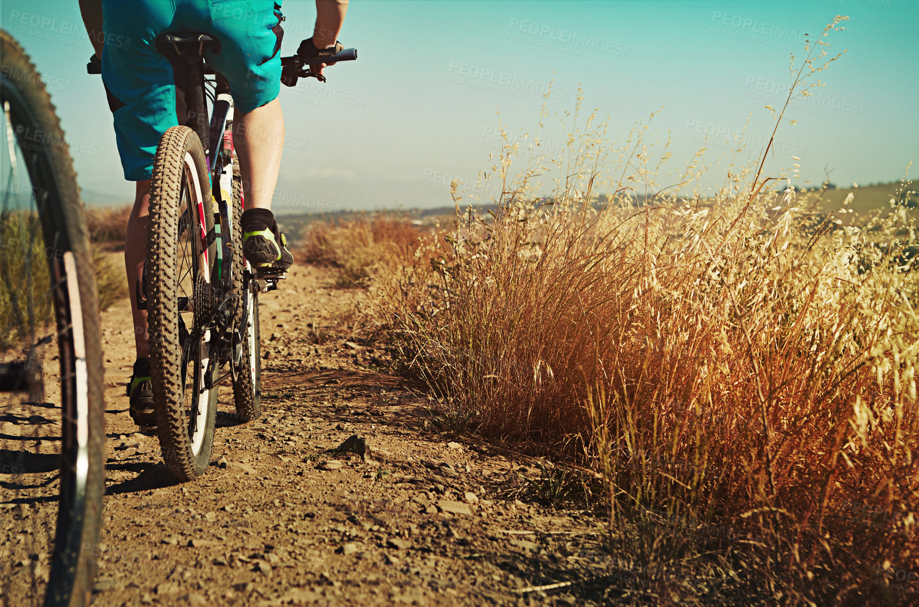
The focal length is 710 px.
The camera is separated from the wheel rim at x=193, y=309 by 1.35 meters.
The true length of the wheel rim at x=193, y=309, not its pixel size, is 0.61 meters.
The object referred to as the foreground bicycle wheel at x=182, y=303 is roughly 0.63 meters long.
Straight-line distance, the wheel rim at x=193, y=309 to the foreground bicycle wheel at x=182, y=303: 0.03 meters.
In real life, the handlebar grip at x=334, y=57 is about 0.13 meters long.
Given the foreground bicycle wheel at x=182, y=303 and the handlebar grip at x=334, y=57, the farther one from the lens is the handlebar grip.
